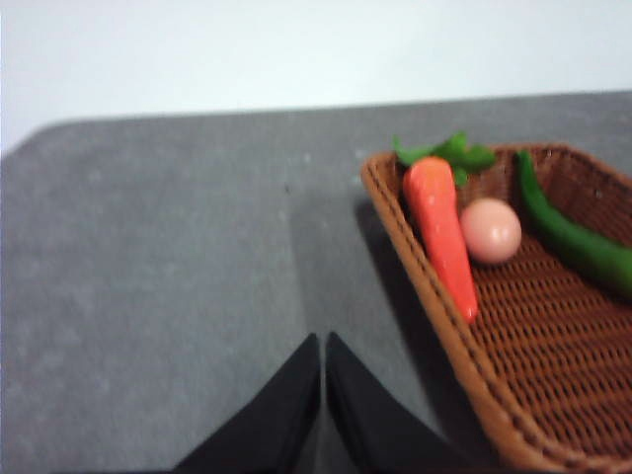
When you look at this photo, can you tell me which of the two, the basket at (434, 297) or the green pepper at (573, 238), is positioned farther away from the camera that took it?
green pepper

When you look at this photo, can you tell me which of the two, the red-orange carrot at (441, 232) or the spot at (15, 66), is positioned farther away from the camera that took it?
spot at (15, 66)

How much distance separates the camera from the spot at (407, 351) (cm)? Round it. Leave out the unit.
28

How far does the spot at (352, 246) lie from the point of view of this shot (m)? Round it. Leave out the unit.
0.38

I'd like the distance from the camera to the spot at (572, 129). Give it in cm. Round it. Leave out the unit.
61

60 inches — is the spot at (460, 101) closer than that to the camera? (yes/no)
Yes

